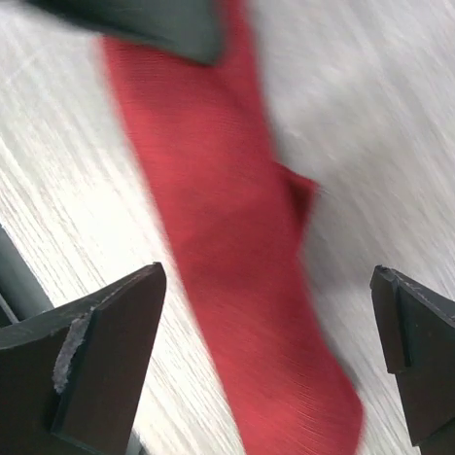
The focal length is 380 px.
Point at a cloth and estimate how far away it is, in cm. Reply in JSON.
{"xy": [233, 209], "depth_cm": 16.3}
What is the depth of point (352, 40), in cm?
18.4
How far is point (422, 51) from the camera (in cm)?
18.1
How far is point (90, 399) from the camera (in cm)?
9.2
